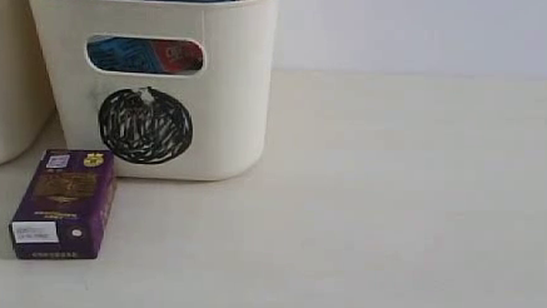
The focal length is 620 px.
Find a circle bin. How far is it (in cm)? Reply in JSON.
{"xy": [215, 105], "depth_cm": 43.2}
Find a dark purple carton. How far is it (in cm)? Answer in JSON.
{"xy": [60, 220], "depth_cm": 38.4}
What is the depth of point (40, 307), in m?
0.363
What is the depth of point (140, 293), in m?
0.376
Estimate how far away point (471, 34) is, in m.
0.634
